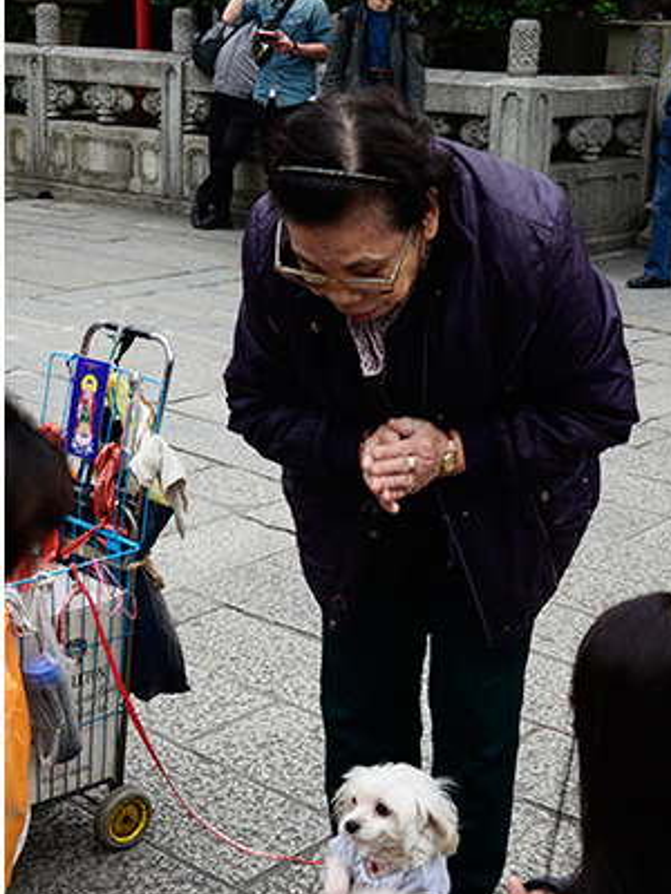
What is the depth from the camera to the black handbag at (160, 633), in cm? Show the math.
Opposite edges: (140, 565), (165, 695)
Physical size parallel to the image plane ~ 28.9 cm
Size in the image = sqrt((165 - 140)**2 + (695 - 565)**2) = 132 px
Focal length ~ 1330 px
Depth = focal length * physical size / size in the image = 1330 * 28.9 / 132 = 291.2 cm
